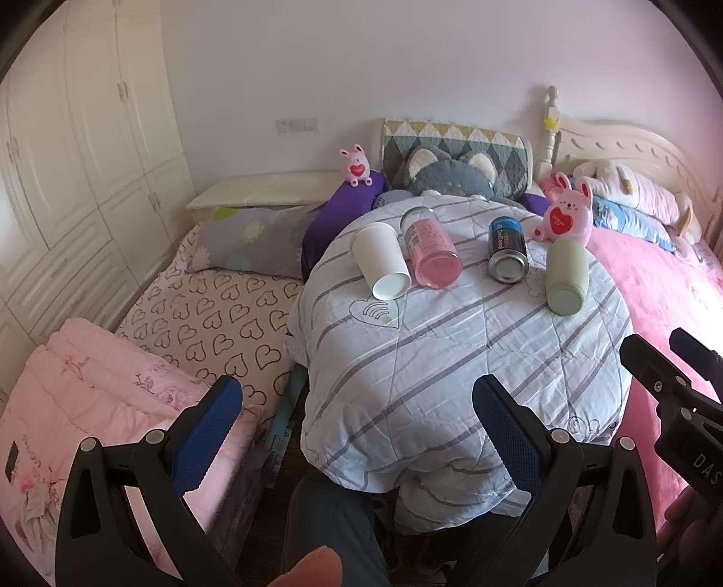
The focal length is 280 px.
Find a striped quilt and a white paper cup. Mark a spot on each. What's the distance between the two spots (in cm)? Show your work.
Striped quilt: at (390, 418), depth ≈ 27.2 cm
White paper cup: at (375, 249), depth ≈ 36.0 cm
Difference in the image plane ≈ 19.0 cm
Depth difference = 36.0 − 27.2 = 8.8 cm
Straight-line distance = √(difference in the image plane² + depth difference²) = √(19.0² + 8.8²) = 20.9 cm
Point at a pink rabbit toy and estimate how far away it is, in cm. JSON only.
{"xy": [357, 170], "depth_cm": 99.6}
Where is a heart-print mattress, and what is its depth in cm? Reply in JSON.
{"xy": [212, 323], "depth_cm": 94.3}
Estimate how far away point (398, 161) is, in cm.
110.1
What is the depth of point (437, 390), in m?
0.27
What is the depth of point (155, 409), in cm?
46.2
